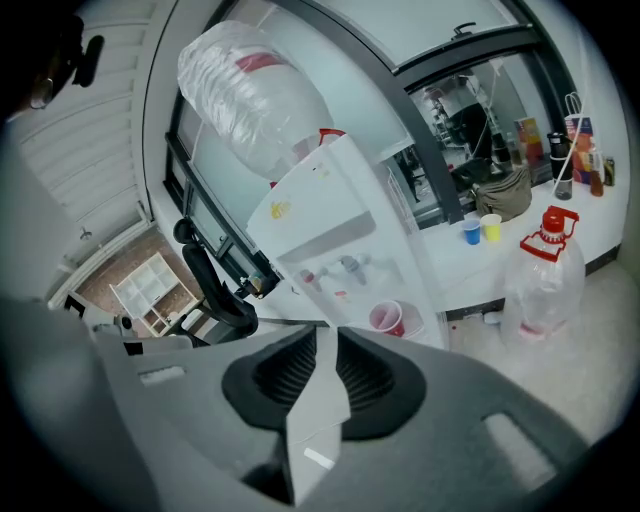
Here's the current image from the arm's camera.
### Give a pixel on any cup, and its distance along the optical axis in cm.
<387, 317>, 30.3 cm

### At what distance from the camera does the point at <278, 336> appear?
8.6 cm

